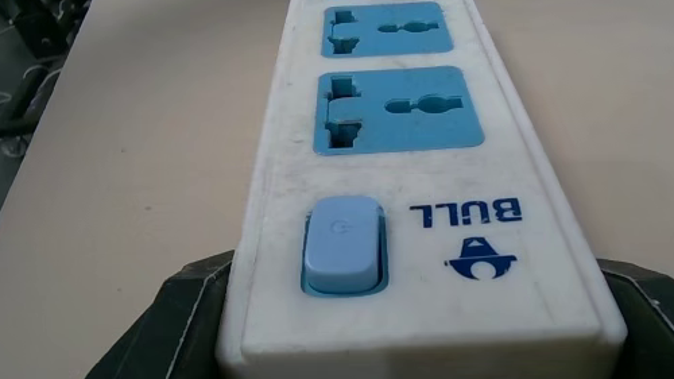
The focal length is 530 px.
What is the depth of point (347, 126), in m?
0.109
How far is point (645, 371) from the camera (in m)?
0.069
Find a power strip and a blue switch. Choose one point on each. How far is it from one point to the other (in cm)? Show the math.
Power strip: at (417, 294), depth: about 7.4 cm
Blue switch: at (341, 243), depth: about 7.8 cm
Difference across the image: about 1.3 cm
Depth difference = 7.8 - 7.4 = 0.4 cm
Distance = sqrt(difference across the image^2 + depth difference^2) = sqrt(1.3^2 + 0.4^2) = 1.4 cm
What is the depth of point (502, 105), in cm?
11.1
